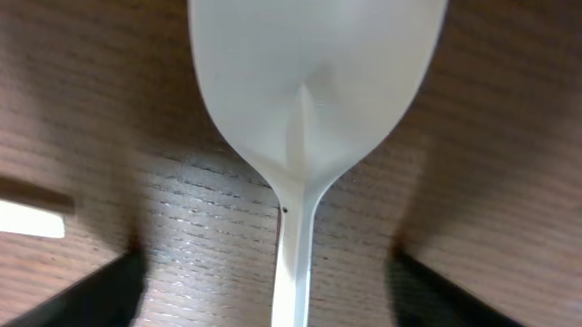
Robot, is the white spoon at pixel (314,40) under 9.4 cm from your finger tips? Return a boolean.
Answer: true
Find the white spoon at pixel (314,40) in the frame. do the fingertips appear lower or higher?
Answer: lower
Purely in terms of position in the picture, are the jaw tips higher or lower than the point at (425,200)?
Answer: lower
